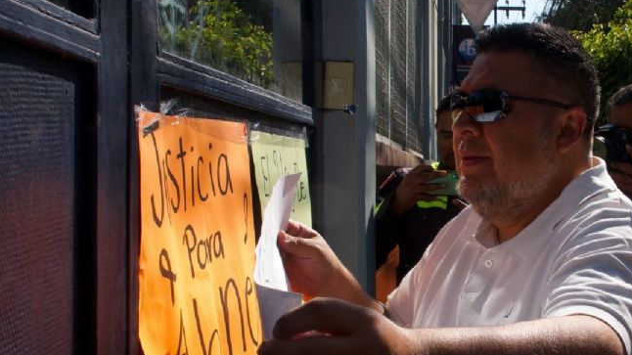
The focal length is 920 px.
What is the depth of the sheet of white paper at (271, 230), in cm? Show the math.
Endpoints: (283, 176), (271, 289)
Actual span ≈ 21.1 cm
Apparent span = √((283 − 271)² + (289 − 176)²) = 114 px
Depth = focal length × actual span ÷ apparent span = 920 × 21.1 ÷ 114 = 170.3 cm
